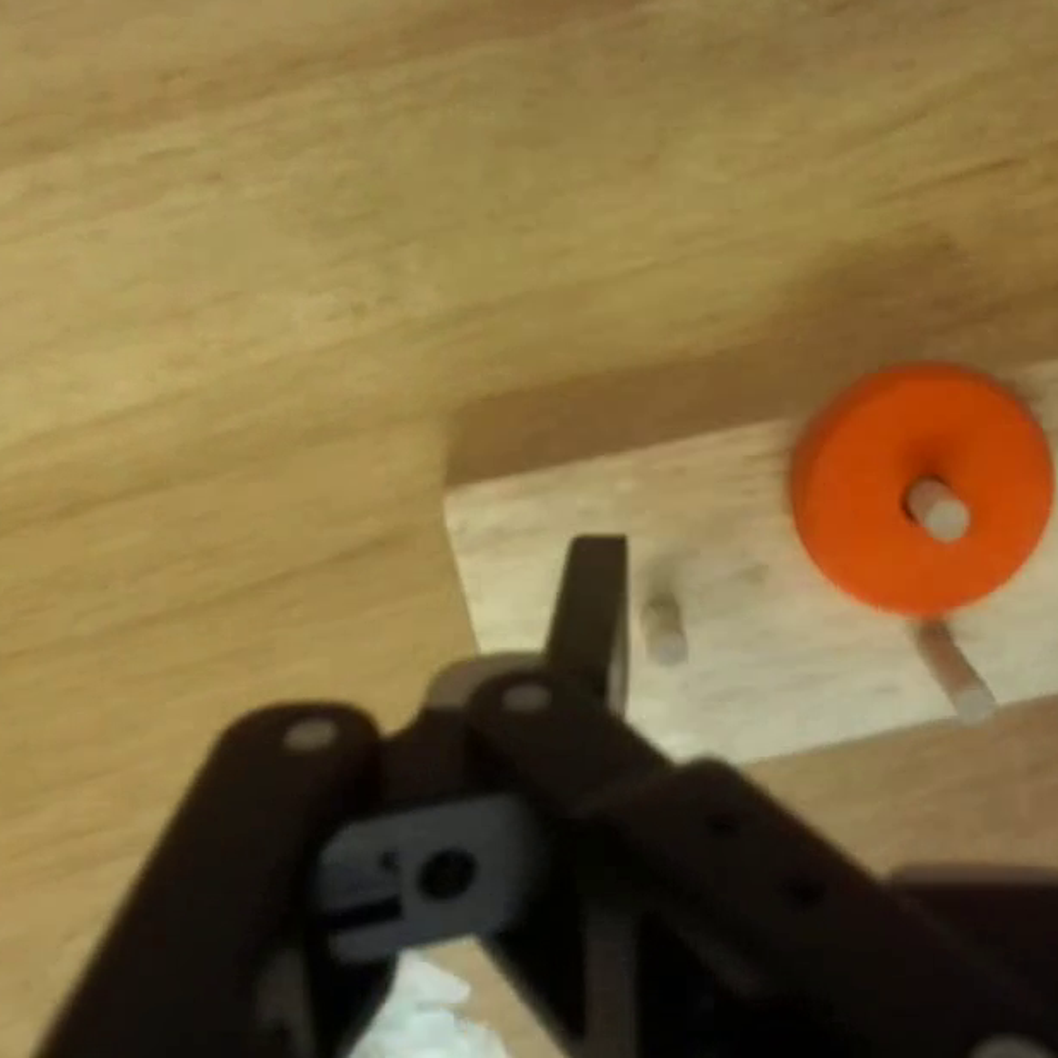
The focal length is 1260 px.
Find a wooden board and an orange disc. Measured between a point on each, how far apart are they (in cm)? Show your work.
Wooden board: at (796, 678), depth ~ 19.6 cm
Orange disc: at (927, 422), depth ~ 18.0 cm
Gap across the image ~ 4.3 cm
Depth gap = 19.6 - 18.0 = 1.6 cm
Distance = sqrt(gap across the image**2 + depth gap**2) = sqrt(4.3**2 + 1.6**2) = 4.6 cm
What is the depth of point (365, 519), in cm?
19.1
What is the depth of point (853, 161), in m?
0.183
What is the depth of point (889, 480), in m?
0.182
